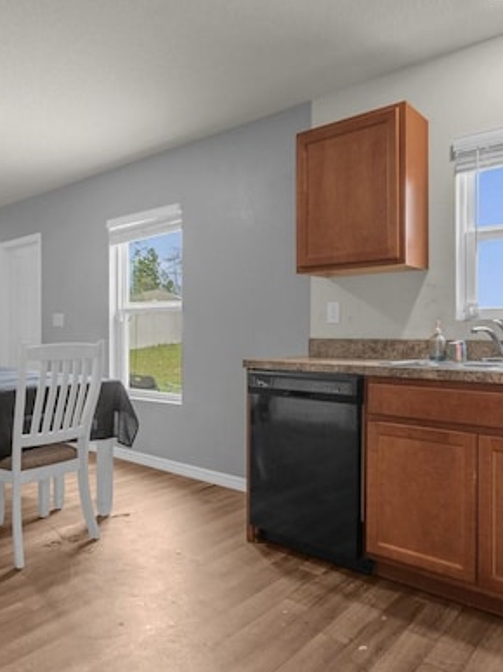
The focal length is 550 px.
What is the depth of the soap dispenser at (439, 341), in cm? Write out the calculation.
Edge pixels: (438, 321), (436, 361)
Real size ≈ 18.9 cm
Size in pixels = √((438 - 436)² + (361 - 321)²) = 40 px
Distance = focal length × real size / size in pixels = 550 × 18.9 / 40 = 259.9 cm
